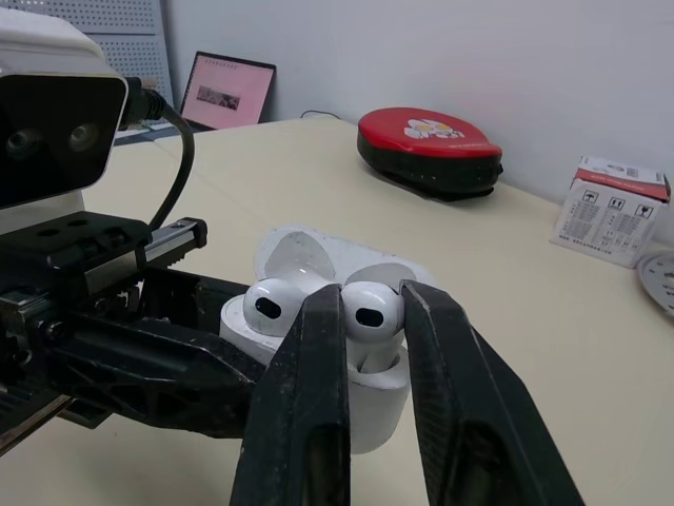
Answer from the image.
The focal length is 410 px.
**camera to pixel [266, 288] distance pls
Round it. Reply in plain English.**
It's 11 cm away.

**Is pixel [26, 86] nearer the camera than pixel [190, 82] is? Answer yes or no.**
Yes

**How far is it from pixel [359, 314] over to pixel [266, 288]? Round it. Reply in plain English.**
They're about 3 cm apart.

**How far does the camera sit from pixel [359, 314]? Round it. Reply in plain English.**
9 cm or so.

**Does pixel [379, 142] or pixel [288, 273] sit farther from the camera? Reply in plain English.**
It's pixel [379, 142].

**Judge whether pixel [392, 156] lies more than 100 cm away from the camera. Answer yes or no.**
No

